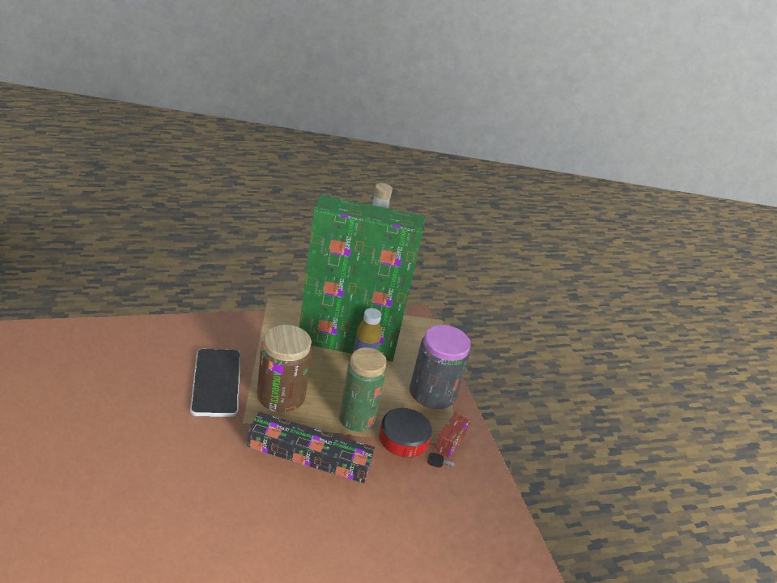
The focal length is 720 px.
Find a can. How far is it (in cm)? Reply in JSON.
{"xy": [405, 432], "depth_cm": 118.2}
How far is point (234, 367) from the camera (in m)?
1.276
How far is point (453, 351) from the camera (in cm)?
121.6
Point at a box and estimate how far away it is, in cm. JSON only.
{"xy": [310, 447], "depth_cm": 112.0}
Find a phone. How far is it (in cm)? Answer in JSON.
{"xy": [216, 383], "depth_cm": 123.7}
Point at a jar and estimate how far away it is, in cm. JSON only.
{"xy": [284, 368], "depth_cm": 115.2}
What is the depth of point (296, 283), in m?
2.543
